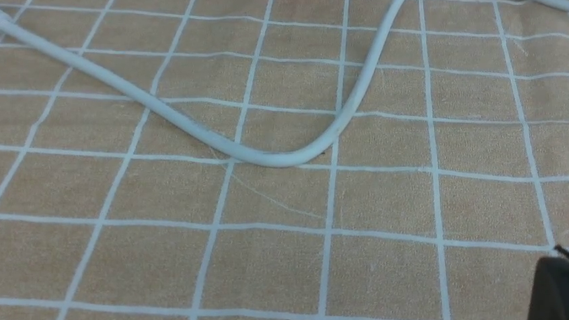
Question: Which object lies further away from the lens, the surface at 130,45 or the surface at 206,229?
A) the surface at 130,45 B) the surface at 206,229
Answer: A

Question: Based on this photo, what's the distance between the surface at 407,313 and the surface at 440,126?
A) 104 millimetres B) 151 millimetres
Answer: A

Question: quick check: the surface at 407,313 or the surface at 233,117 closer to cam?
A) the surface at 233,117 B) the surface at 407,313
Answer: B

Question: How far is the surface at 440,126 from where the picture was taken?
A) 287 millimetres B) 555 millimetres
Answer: A

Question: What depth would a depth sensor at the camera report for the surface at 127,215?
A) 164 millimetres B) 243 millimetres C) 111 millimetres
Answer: B

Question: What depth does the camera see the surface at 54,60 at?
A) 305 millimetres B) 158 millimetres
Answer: A

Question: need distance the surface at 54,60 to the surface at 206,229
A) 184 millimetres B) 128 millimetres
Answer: B

